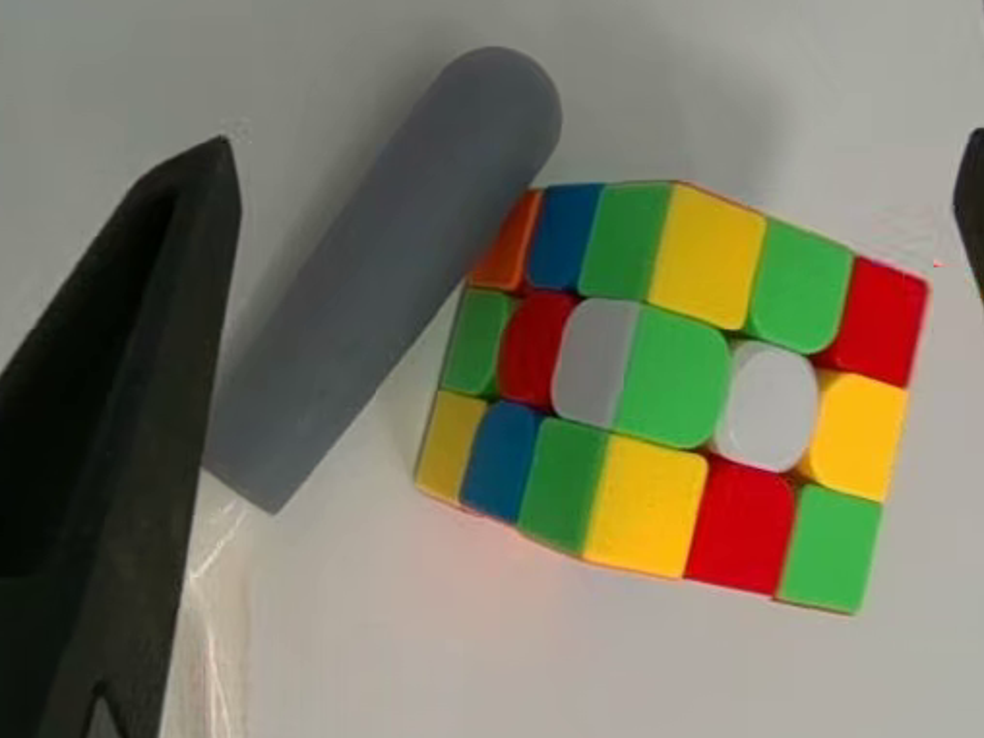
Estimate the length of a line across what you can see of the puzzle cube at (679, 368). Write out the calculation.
Real size: about 5.6 cm
Edge pixels: (631, 570), (720, 199)
Size in pixels = sqrt((720 - 631)^2 + (570 - 199)^2) = 382 px
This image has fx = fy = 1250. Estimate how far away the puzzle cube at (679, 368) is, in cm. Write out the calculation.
Distance = focal length * real size / size in pixels = 1250 * 5.6 / 382 = 18.3 cm
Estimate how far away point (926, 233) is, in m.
0.29
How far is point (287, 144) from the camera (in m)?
0.21
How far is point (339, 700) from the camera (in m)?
0.22
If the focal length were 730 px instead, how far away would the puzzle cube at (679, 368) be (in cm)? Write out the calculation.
Distance = focal length * real size / size in pixels = 730 * 5.6 / 382 = 10.7 cm
